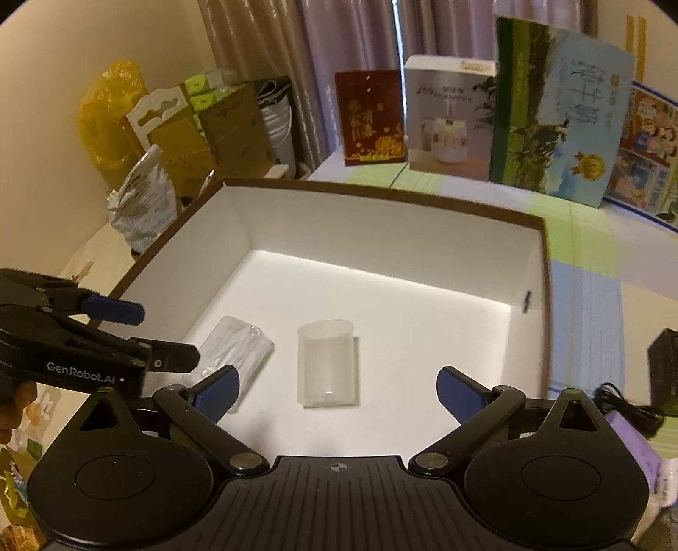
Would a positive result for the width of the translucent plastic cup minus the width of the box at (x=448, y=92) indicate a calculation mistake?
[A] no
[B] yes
B
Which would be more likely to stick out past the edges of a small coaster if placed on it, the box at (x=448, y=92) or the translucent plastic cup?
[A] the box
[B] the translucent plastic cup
A
